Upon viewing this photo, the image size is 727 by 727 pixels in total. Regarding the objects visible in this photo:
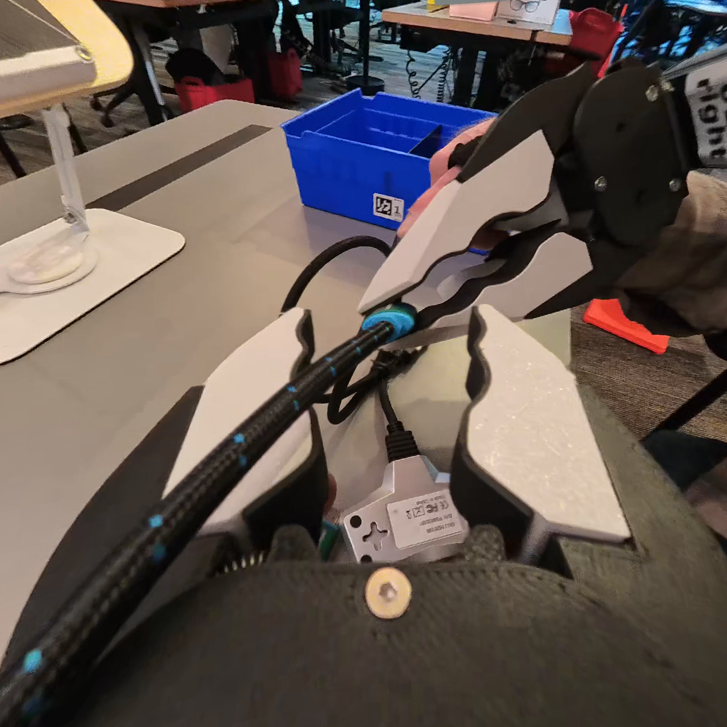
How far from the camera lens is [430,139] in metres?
0.498

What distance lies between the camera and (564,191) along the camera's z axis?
15.5 centimetres

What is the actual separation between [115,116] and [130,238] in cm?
315.3

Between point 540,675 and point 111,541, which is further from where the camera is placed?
point 111,541

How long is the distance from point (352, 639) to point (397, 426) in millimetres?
226

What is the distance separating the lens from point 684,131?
0.140 metres

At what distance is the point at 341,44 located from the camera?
140.88 inches

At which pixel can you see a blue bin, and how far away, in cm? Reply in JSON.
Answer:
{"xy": [356, 167], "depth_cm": 42.1}

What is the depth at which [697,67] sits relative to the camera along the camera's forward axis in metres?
0.123

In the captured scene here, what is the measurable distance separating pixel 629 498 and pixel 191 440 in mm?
84

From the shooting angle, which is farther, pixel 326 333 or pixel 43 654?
pixel 326 333

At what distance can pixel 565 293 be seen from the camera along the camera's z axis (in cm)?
15.7

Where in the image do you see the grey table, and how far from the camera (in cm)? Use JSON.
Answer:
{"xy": [120, 375], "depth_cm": 32.1}

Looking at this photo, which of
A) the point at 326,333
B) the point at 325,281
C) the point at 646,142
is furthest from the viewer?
the point at 325,281

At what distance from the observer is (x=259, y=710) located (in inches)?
1.71

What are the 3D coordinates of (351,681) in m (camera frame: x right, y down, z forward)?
(-0.001, 0.036, 0.045)

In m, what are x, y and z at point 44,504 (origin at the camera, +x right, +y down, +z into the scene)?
(-0.200, 0.086, 0.257)

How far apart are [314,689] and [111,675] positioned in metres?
0.024

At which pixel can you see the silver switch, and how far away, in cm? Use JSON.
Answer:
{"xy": [403, 512], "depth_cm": 23.1}

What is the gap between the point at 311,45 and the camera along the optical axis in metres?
3.551

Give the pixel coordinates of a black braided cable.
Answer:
(247, 436)
